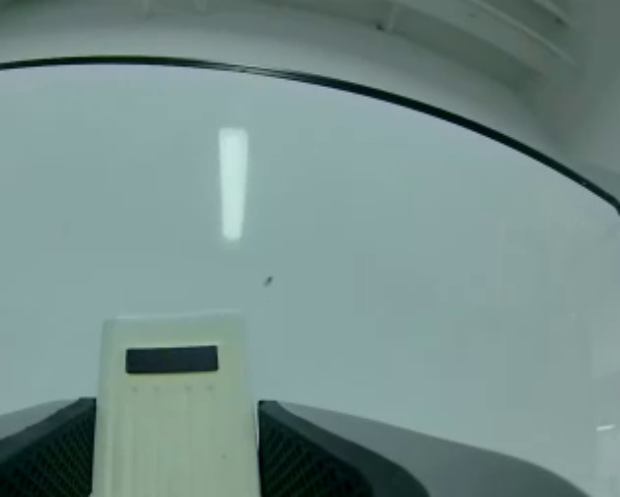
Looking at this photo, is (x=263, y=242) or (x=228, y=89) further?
(x=228, y=89)

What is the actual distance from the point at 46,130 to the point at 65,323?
19.7 cm

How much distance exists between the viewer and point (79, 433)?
0.059 m

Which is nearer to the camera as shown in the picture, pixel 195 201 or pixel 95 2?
pixel 195 201

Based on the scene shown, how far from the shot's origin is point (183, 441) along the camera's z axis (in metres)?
0.073

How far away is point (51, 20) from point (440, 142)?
1.958 meters

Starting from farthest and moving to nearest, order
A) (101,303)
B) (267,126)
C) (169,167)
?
(267,126) > (169,167) > (101,303)

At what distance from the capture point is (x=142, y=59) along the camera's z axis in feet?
0.892

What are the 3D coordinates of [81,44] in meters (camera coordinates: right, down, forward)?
(-0.887, -0.924, 0.868)

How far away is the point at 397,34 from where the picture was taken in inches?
68.97

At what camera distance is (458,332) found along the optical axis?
0.187 m

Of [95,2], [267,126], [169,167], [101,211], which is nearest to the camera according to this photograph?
[101,211]

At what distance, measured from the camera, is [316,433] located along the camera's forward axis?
75 mm

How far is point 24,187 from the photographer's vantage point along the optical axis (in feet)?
0.494

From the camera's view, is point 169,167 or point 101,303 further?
point 169,167

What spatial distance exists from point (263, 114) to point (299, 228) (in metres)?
0.123

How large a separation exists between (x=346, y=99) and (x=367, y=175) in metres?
0.109

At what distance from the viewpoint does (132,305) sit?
5.38 inches

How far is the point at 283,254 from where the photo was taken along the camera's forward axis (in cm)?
18.0

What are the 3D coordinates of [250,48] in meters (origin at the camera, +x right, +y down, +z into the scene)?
(-0.190, -0.842, 1.117)

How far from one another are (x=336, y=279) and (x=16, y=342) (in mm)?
188

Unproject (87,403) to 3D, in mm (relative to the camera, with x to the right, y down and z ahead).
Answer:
(-64, 50, 67)

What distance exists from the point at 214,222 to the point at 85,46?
54.02 inches
